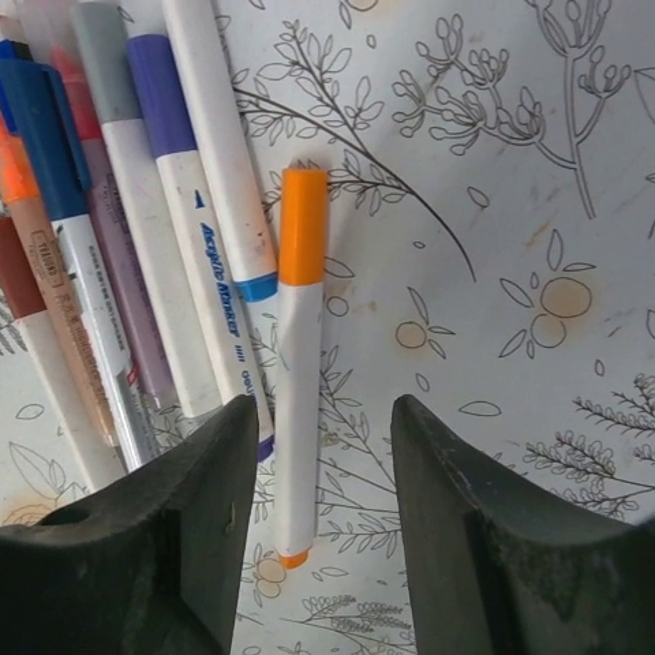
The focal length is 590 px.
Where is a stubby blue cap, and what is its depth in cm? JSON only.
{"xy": [149, 48], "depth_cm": 15.2}
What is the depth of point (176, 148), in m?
0.157
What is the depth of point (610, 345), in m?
0.157
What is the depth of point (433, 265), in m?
0.162
